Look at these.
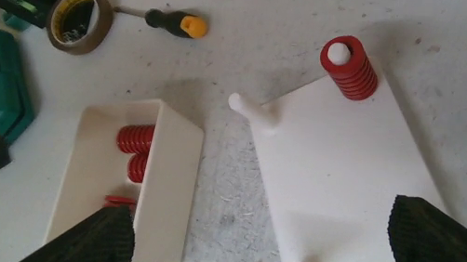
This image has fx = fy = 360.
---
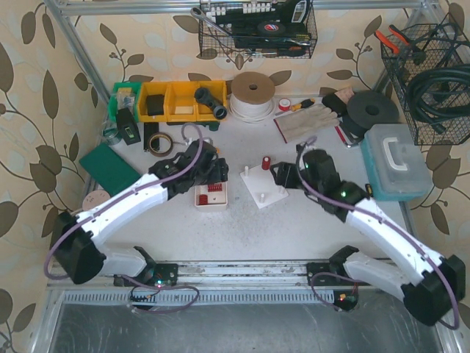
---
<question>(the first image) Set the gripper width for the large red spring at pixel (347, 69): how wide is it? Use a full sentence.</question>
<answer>The span of the large red spring at pixel (347, 69) from edge to edge is 1.1 inches.</answer>
